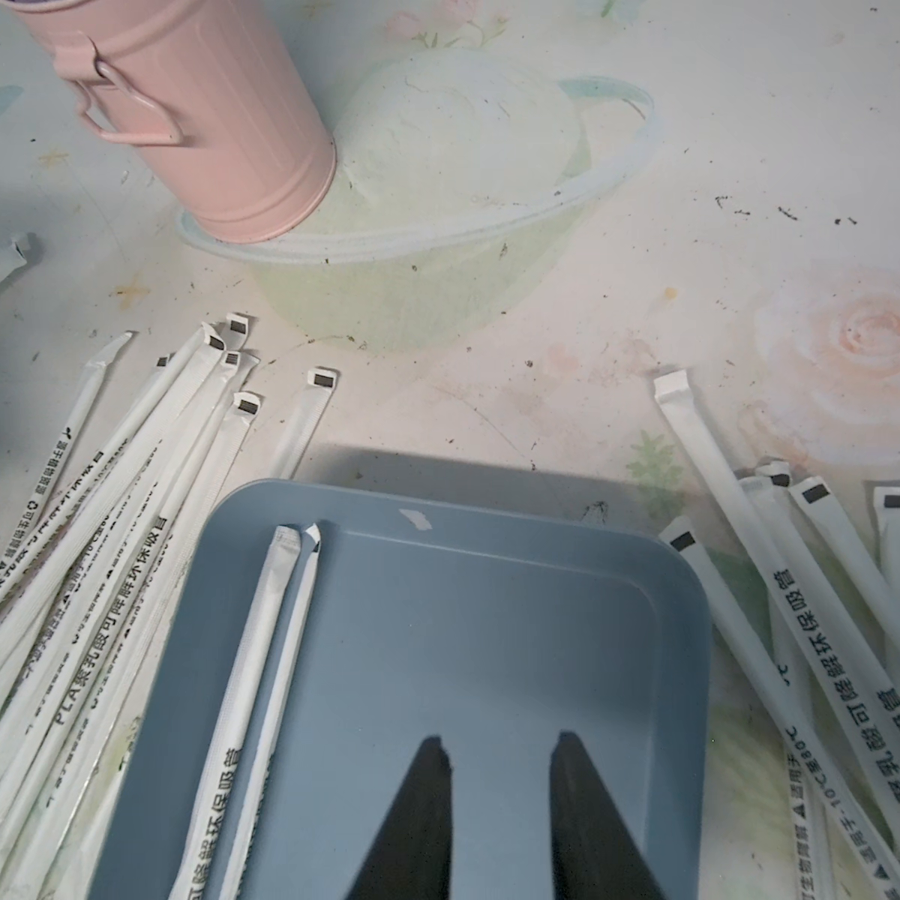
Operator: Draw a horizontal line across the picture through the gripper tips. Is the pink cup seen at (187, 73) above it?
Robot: Yes.
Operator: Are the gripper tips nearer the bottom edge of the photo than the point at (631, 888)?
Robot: No.
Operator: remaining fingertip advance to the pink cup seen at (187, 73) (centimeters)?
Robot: About 19.4 centimeters along the axis.
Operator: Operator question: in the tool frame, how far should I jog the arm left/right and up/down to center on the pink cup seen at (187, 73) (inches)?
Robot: Move the gripper 5.0 inches left and 5.1 inches up.
